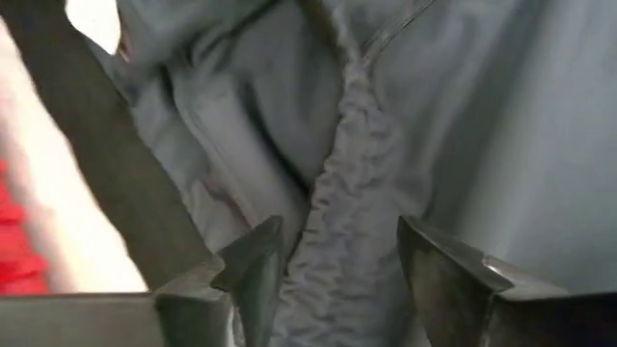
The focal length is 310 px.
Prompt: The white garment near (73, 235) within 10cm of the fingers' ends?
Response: nope

